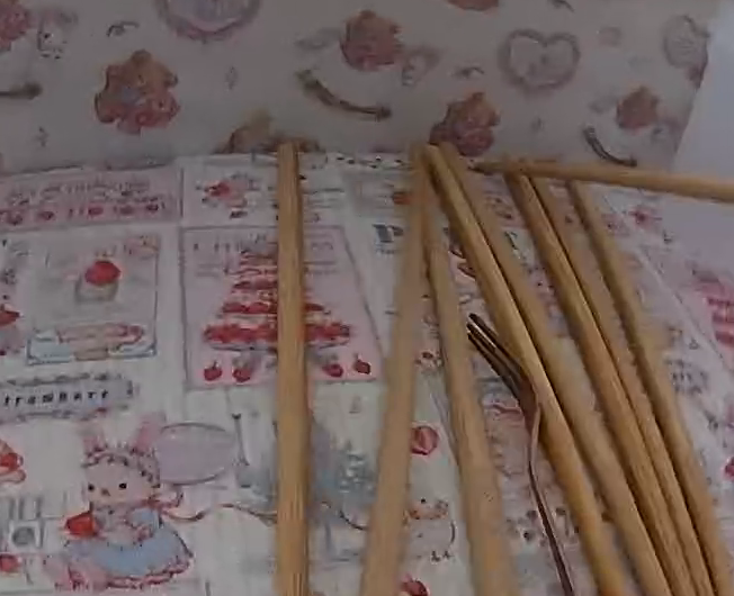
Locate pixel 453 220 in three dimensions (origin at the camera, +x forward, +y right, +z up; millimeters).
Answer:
(246, 30, 28)

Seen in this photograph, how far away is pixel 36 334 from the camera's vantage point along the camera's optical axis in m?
0.173

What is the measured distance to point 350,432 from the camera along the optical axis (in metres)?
0.164

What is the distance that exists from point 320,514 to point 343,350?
0.053 meters

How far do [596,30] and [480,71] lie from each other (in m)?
0.054

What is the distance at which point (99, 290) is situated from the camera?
7.48 inches

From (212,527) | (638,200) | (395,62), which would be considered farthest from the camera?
(638,200)

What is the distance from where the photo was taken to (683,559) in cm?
14.7

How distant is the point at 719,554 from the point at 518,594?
0.188 ft

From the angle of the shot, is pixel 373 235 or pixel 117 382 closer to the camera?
pixel 117 382

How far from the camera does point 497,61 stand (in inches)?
10.47

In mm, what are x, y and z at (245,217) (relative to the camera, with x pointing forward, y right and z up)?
(229, -40, 28)

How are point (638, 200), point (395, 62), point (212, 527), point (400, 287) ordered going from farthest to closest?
point (638, 200) → point (395, 62) → point (400, 287) → point (212, 527)

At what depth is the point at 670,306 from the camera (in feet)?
0.775

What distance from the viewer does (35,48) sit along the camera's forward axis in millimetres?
209

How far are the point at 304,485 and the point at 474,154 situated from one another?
0.619 ft

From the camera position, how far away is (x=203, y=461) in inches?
5.90

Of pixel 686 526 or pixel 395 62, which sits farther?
pixel 395 62

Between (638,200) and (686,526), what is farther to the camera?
(638,200)

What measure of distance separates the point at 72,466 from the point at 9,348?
1.83 inches

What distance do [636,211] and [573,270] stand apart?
0.081 meters

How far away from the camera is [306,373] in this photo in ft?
0.572

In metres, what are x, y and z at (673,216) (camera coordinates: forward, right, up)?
(0.287, 0.134, 0.042)
